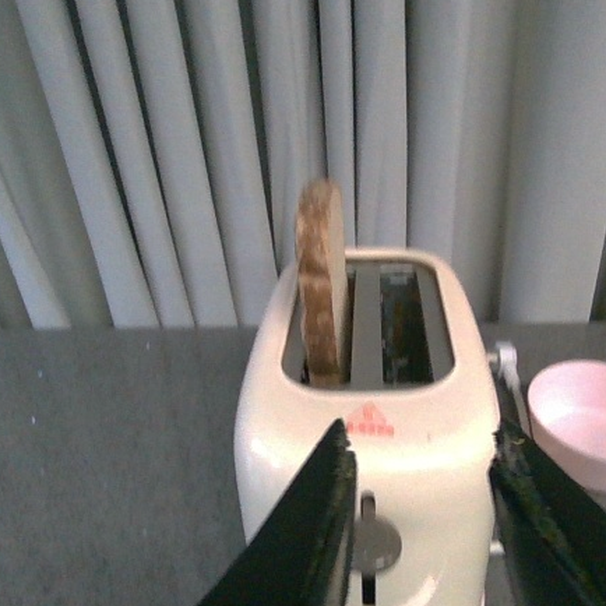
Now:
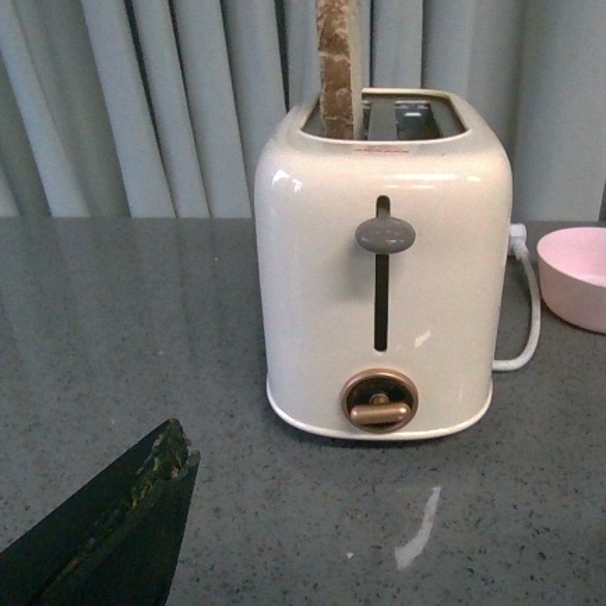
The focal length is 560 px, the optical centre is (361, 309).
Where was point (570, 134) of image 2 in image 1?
[559, 244]
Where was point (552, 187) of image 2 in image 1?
[542, 291]
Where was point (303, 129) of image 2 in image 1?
[283, 360]
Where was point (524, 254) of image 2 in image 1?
[514, 382]
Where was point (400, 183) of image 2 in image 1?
[385, 474]
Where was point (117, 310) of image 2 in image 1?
[101, 468]
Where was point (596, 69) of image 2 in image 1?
[585, 185]
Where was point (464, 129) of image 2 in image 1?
[450, 351]
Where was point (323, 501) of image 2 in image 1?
out of view
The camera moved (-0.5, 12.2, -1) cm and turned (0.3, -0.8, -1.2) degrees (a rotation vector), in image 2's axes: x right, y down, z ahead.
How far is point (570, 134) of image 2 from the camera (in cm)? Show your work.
In image 1: (559, 244)
Lens distortion: small
Without the rotation = (559, 244) rotated by (-0.3, 0.8, 1.2) degrees = (569, 251)
Shift in y = 251 - 134 = 117 px
Pixels from centre = 251 - 309 = -58 px
Depth = (focal length * move down - pixels from centre * move ahead) / shift = (560 * 12.2 - (-58) * (-1)) / 117 = (6832 - 58) / 117 = 6774 / 117 = 57.9 cm
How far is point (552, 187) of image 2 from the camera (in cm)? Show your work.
In image 1: (542, 291)
Lens distortion: small
Without the rotation = (542, 291) rotated by (-0.3, 0.8, 1.2) degrees = (551, 298)
Shift in y = 298 - 187 = 111 px
Pixels from centre = 298 - 309 = -11 px
Depth = (focal length * move down - pixels from centre * move ahead) / shift = (560 * 12.2 - (-11) * (-1)) / 111 = (6832 - 11) / 111 = 6821 / 111 = 61.5 cm
